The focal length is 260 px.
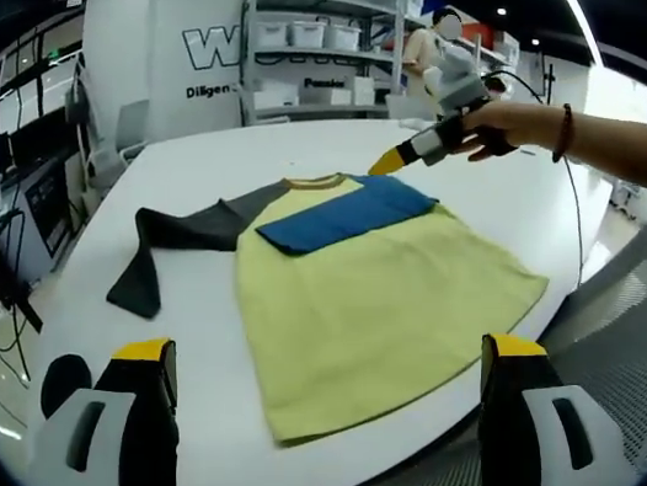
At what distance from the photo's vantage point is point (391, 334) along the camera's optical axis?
0.741ft

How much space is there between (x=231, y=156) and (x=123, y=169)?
1637 millimetres

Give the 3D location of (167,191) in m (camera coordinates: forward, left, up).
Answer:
(0.479, 0.333, 0.104)

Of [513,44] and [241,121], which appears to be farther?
[513,44]

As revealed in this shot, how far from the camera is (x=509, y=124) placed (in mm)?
220

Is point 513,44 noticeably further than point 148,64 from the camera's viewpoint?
Yes

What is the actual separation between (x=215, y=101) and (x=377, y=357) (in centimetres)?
274.5

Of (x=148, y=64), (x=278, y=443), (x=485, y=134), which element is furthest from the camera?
(x=148, y=64)

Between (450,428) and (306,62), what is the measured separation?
3.100 meters

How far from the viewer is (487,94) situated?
0.754 feet

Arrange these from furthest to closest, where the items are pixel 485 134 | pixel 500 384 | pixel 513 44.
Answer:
pixel 513 44 > pixel 485 134 > pixel 500 384

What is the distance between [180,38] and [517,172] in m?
2.837

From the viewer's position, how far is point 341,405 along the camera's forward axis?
6.75 inches

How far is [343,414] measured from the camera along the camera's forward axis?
0.165 meters

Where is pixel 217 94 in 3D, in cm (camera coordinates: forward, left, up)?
(215.9, 108.7, 147.3)

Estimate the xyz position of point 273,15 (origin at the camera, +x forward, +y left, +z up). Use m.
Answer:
(1.890, 0.538, 2.322)

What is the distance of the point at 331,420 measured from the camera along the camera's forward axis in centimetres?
16.1

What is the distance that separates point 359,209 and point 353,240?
3.14 inches

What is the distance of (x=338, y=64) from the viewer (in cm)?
253.7

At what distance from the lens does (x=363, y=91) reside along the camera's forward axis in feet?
7.587

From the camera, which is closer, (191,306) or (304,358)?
(304,358)

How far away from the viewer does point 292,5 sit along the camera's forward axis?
1.743m

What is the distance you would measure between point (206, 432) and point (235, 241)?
0.797 ft
